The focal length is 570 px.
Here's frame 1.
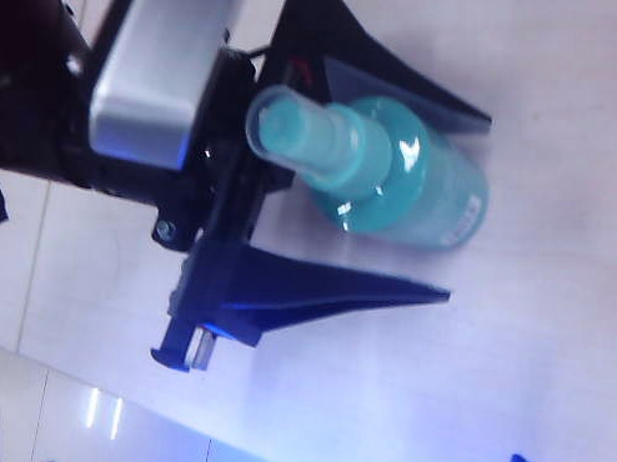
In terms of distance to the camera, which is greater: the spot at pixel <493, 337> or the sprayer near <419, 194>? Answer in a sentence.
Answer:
Checking the spot at pixel <493, 337> against the sprayer near <419, 194>, the farther from the camera turns out to be the spot at pixel <493, 337>.
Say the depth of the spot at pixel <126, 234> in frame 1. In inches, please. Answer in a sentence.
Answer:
The estimated depth of the spot at pixel <126, 234> in frame 1 from the camera is 14.3 in.
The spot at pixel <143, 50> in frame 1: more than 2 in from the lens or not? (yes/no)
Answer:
Yes
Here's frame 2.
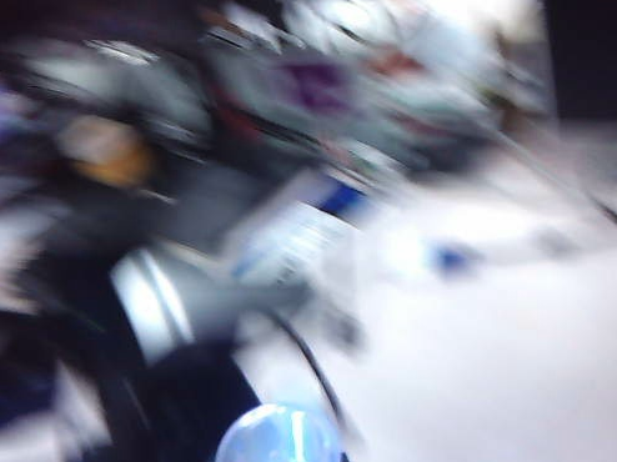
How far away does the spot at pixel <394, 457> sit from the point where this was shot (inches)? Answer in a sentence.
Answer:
The depth at the spot at pixel <394, 457> is 16.1 in.
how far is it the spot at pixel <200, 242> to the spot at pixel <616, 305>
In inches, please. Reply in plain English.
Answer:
Straight-line distance, the spot at pixel <200, 242> to the spot at pixel <616, 305>: 20.2 in.
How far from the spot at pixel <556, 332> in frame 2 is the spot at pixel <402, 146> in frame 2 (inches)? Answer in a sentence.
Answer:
From the spot at pixel <402, 146> in frame 2 to the spot at pixel <556, 332> in frame 2 it is 13.6 in.
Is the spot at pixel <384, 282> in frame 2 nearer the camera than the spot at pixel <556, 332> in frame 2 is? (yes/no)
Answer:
No
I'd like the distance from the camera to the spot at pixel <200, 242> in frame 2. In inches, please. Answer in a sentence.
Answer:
Along the camera's viewing axis, the spot at pixel <200, 242> in frame 2 is 30.3 in out.
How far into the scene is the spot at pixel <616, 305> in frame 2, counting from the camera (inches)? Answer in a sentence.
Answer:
The distance from the camera to the spot at pixel <616, 305> in frame 2 is 17.1 in.
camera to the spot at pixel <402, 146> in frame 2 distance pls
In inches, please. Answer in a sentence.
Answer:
The depth at the spot at pixel <402, 146> in frame 2 is 28.3 in.
